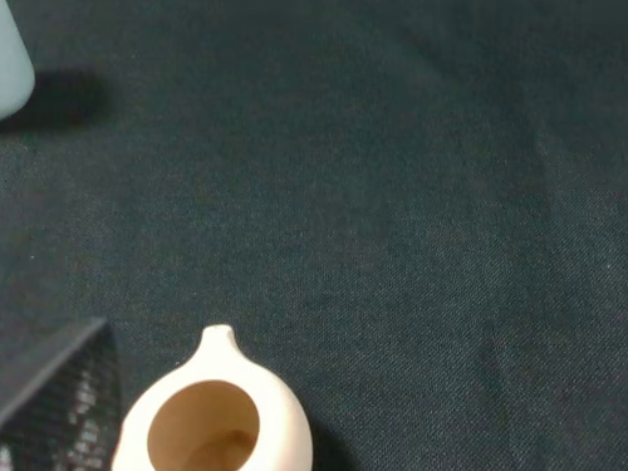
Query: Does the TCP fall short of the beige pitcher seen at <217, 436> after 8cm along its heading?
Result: yes
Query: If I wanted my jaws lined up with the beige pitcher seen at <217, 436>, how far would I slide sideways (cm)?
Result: 7.8cm to the left
